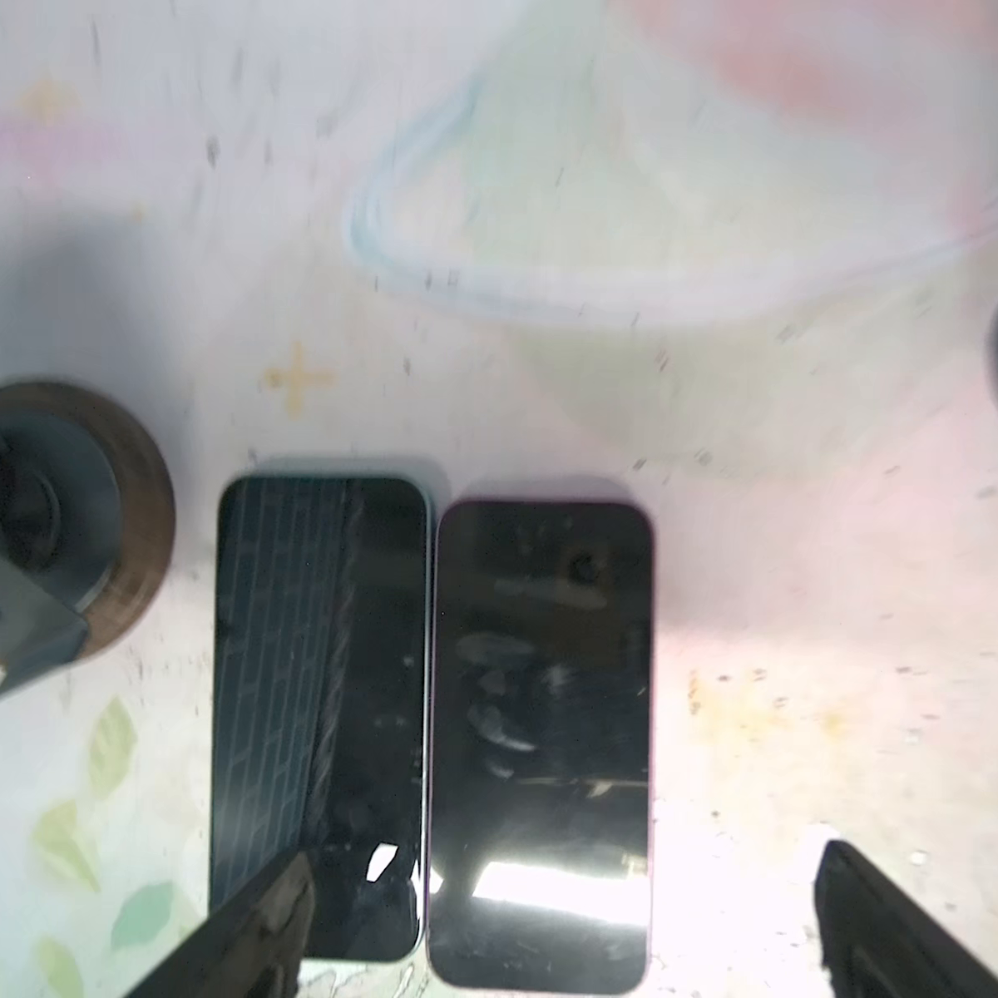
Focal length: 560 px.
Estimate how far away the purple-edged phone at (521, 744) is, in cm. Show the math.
True span ≈ 7.2 cm
Opposite edges: (433, 744), (650, 746)
Apparent span = √((650 − 433)² + (746 − 744)²) = 217 px
Distance = focal length × true span ÷ apparent span = 560 × 7.2 ÷ 217 = 18.6 cm
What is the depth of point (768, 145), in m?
0.20
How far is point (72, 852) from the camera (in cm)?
19.4
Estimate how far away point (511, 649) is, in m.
0.19
